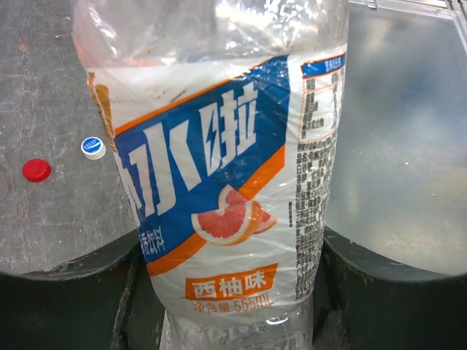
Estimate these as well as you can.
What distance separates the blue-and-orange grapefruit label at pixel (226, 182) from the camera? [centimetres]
6.5 centimetres
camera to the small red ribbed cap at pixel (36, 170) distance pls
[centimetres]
38.0 centimetres
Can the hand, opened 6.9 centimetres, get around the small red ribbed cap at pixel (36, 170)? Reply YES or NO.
YES
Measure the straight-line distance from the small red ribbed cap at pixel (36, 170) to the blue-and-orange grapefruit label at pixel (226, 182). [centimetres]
41.4 centimetres
